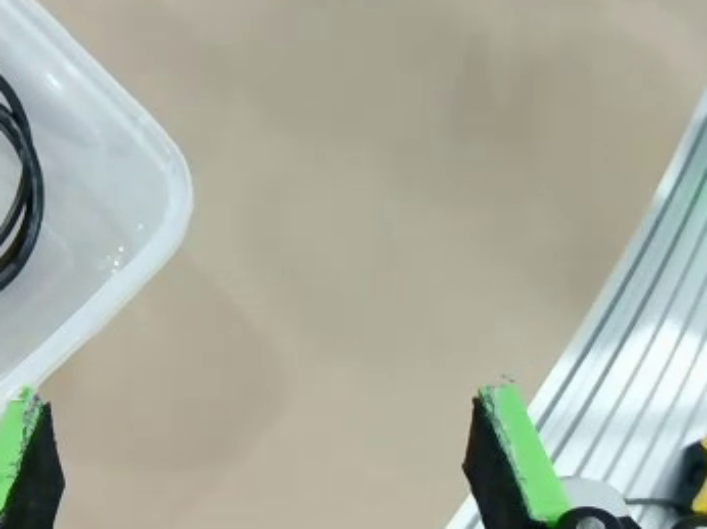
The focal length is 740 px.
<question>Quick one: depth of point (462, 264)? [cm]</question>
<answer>Depth: 49.6 cm.</answer>
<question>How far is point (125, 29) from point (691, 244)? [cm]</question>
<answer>Approximately 63.9 cm.</answer>
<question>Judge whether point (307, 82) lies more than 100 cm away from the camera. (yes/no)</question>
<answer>No.</answer>
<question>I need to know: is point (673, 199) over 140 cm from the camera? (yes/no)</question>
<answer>No.</answer>
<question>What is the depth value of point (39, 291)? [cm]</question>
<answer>Estimated at 39.0 cm.</answer>
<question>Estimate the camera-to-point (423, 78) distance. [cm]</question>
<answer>Around 53.7 cm.</answer>
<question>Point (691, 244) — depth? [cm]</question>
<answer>It's about 78.4 cm away.</answer>
